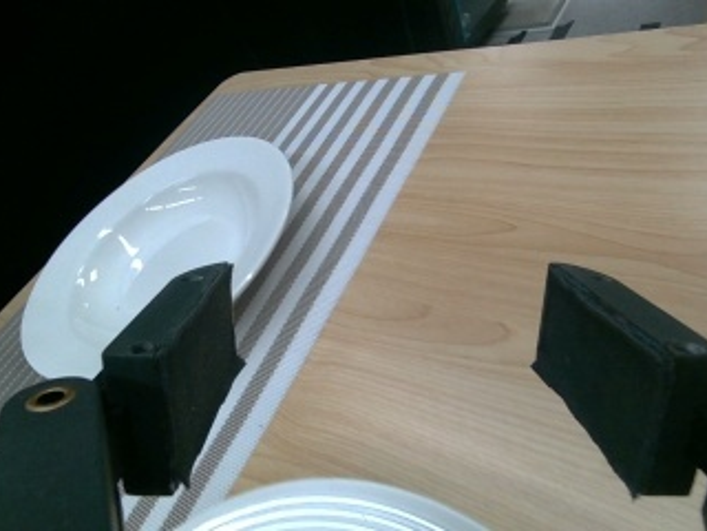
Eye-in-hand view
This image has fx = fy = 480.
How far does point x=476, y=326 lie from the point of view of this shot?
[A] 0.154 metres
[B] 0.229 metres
B
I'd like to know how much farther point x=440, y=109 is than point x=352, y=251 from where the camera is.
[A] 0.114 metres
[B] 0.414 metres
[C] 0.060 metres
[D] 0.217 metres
C
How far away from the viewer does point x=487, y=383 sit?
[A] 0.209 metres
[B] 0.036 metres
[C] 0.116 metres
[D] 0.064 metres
A
